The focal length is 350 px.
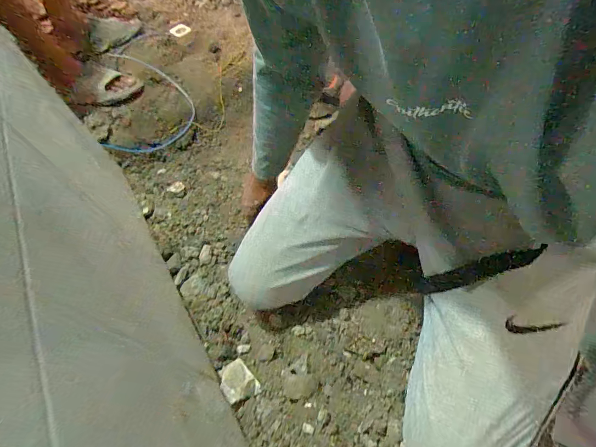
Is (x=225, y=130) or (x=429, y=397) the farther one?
(x=225, y=130)

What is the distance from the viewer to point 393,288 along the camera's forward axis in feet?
2.075

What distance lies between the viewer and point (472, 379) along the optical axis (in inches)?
16.17

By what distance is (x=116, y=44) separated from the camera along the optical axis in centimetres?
122.8

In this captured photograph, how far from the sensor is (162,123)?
1009 mm

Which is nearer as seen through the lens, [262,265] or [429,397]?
[429,397]

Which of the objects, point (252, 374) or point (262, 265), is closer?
point (262, 265)

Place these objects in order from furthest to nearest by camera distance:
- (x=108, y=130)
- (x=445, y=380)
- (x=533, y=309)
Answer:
(x=108, y=130) → (x=445, y=380) → (x=533, y=309)

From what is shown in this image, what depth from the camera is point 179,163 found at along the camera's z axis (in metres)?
0.942

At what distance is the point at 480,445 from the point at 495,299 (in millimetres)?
164

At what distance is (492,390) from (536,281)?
134 millimetres

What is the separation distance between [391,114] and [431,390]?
37.1cm

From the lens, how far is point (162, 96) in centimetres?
104.5

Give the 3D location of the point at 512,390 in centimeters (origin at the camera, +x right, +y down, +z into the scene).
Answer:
(23.8, 18.4, 38.6)

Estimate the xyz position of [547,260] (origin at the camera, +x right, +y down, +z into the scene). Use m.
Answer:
(0.273, 0.040, 0.377)

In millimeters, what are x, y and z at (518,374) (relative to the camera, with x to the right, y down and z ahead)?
(244, 167, 385)

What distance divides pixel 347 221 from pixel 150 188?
56.0 centimetres

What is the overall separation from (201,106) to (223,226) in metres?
0.454

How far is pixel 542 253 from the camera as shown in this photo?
1.244ft

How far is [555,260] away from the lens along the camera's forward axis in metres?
0.371

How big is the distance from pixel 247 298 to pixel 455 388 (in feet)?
1.048

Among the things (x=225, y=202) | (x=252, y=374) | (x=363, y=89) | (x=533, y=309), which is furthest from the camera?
(x=225, y=202)

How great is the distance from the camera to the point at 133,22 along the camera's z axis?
135.8 cm
